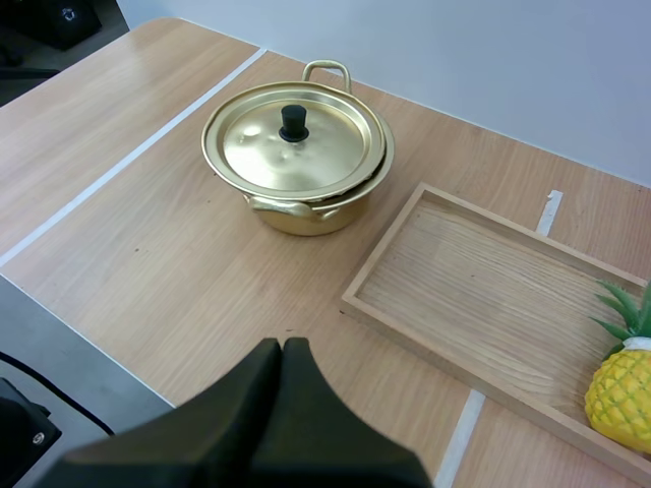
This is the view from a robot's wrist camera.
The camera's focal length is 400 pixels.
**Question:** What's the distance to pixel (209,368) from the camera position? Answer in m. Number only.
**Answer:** 0.328

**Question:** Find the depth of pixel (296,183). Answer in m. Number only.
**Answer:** 0.344

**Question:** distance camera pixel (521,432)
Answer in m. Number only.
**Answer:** 0.298

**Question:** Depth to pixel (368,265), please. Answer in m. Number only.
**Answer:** 0.354

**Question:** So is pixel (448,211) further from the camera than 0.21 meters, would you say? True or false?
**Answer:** True

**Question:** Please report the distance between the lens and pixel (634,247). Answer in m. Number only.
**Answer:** 0.391

